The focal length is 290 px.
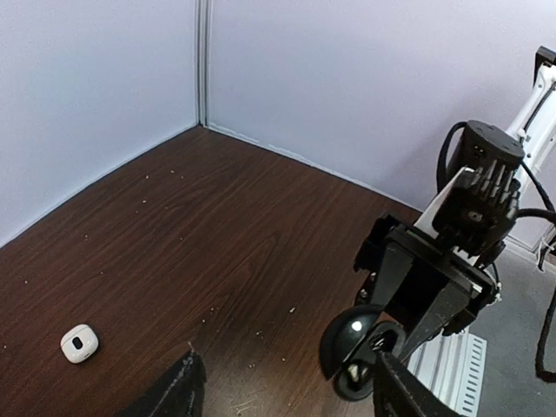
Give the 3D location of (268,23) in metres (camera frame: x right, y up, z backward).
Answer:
(-0.042, 0.466, -0.600)

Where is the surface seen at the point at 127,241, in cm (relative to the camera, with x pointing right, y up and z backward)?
(-27.4, -4.1, -45.6)

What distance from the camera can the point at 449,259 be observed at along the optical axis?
17.4cm

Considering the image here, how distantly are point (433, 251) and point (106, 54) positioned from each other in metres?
0.68

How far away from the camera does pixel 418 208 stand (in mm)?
672

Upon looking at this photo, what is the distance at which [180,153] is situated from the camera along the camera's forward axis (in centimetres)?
68.3

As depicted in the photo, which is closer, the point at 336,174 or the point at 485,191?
the point at 485,191

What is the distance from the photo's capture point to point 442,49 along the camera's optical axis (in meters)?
0.46

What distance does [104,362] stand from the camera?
0.978 ft

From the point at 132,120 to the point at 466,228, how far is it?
0.72 meters

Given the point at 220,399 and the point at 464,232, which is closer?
the point at 464,232

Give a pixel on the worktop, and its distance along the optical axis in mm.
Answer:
(217, 226), 509 mm

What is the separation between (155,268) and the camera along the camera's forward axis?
1.390 ft

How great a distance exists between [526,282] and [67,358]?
0.83 meters

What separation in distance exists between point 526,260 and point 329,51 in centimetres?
66.4

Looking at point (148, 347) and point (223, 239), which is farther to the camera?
point (223, 239)

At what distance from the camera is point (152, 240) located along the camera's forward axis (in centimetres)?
46.6

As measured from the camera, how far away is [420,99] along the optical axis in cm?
53.5
